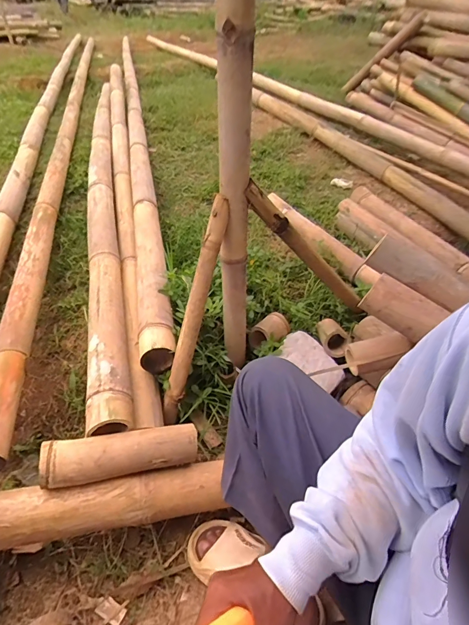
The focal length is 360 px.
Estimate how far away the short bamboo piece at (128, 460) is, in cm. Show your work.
Edges: (38, 466), (197, 445)
Physical size: about 29.7 cm
Apparent size = sqrt((197 - 38)^2 + (466 - 445)^2) = 160 px
Distance = focal length * physical size / apparent size = 360 * 29.7 / 160 = 66.8 cm
